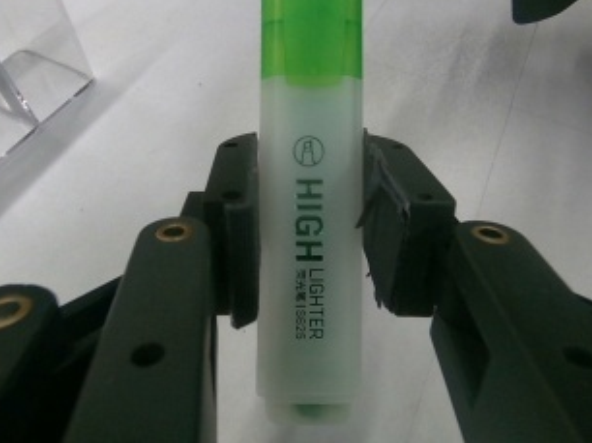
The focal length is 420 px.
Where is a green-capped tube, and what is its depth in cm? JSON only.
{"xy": [310, 149], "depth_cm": 9.1}
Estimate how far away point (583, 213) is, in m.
0.18
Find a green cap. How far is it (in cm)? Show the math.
Position in the image: (312, 6)
Endpoints: (262, 31), (360, 31)
Span in pixels = 360 - 262 = 98 px
Physical span ≈ 2.2 cm
Depth = focal length × physical span / span in pixels = 420 × 2.2 / 98 = 9.4 cm
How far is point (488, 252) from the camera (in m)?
0.07
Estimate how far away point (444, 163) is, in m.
0.19
